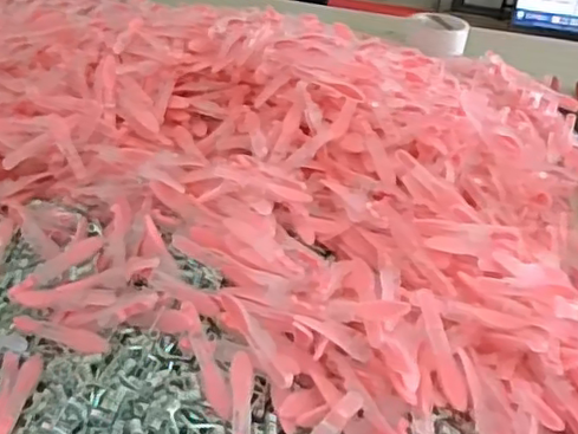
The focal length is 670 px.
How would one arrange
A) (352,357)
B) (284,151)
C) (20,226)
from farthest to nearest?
(284,151)
(20,226)
(352,357)

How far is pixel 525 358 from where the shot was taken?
1.670 feet

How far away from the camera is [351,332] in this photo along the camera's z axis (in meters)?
0.464

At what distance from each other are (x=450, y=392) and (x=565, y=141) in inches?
17.24

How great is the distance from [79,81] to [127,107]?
0.051m

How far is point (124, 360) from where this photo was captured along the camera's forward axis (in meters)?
0.450

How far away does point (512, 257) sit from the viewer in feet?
1.760

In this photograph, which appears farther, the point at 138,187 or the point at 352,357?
the point at 138,187

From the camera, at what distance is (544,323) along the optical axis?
0.500 m

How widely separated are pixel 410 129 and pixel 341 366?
24.8 cm

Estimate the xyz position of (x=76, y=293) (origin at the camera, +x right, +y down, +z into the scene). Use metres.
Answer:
(-0.152, 0.054, 0.479)

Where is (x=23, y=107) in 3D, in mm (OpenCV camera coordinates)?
(-251, -103, 606)

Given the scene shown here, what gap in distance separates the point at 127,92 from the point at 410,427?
1.240 ft

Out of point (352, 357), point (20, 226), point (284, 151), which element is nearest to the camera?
point (352, 357)

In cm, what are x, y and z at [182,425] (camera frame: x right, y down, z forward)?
(-6.5, 12.2, 41.8)

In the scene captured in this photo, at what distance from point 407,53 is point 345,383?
1.589 feet

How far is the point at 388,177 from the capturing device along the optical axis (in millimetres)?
592

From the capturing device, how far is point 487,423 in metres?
0.458

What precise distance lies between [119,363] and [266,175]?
18.9 cm

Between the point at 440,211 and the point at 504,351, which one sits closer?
the point at 504,351

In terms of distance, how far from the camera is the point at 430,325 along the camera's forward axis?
48.1 cm

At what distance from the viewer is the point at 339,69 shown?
0.642 m

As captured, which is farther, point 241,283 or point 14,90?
point 14,90
